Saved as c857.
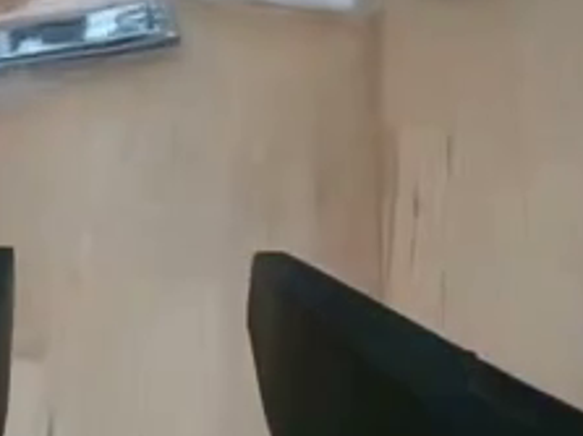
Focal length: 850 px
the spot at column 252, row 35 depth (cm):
28.7
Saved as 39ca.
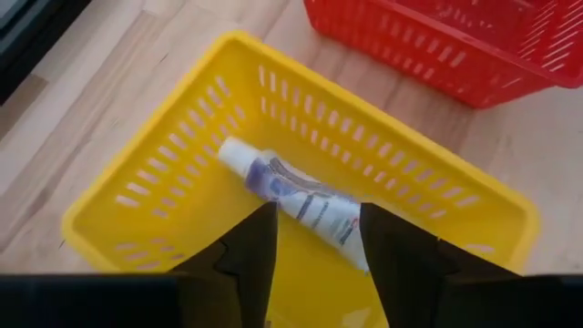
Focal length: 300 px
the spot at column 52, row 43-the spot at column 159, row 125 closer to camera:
spot at column 159, row 125
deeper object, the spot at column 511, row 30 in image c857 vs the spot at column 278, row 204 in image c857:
spot at column 511, row 30 in image c857
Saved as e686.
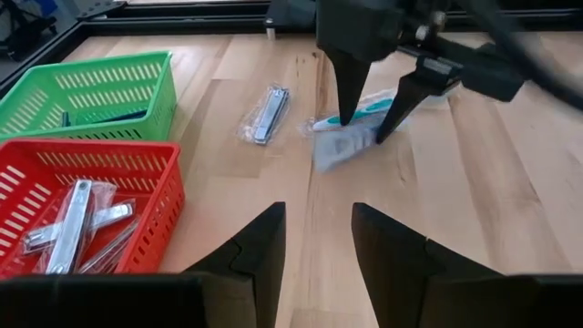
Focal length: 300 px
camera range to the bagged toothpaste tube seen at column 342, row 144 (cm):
26.9
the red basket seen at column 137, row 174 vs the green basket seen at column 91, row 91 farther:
green basket
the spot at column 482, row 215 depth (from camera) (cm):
22.6
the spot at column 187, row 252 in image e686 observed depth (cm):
22.5
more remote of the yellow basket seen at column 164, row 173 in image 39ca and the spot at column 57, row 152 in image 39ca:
spot at column 57, row 152 in image 39ca
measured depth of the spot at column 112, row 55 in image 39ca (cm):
19.4
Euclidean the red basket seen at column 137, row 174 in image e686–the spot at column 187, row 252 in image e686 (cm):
7.9
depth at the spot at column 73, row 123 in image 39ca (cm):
18.2
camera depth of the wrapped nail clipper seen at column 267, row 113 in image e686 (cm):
30.6
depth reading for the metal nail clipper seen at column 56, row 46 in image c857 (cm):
26.1
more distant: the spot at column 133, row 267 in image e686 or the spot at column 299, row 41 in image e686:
spot at column 299, row 41 in image e686
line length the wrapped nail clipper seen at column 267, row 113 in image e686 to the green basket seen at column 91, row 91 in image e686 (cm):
20.5
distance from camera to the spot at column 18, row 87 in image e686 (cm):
28.8
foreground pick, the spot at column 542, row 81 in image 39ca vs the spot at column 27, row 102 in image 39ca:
spot at column 542, row 81 in image 39ca
